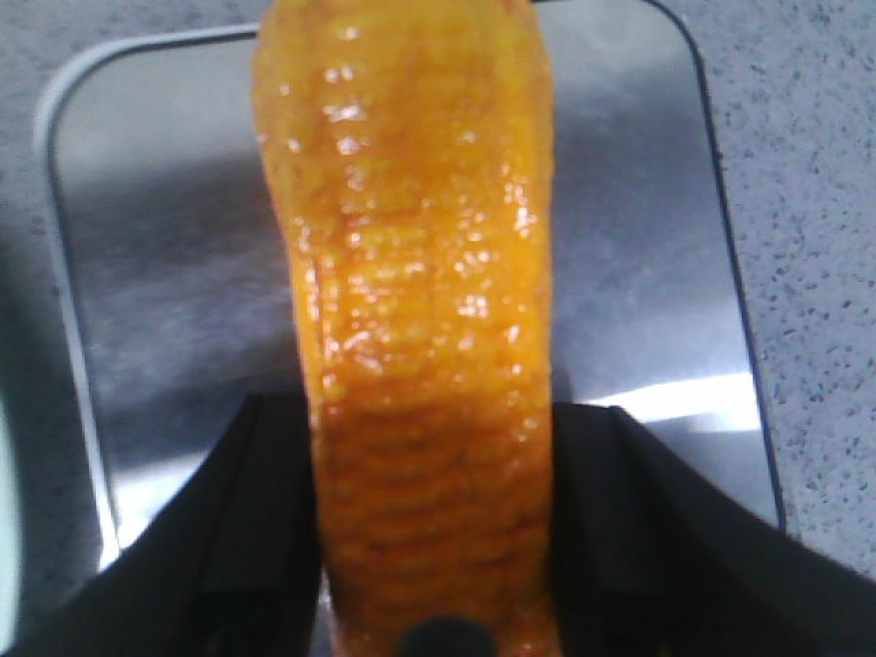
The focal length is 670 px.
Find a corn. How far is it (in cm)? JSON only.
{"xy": [416, 300], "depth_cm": 8.8}
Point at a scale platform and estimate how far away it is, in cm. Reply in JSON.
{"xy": [645, 248], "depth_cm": 14.7}
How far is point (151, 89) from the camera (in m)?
0.140
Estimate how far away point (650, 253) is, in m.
0.147
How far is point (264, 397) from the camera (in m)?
0.108
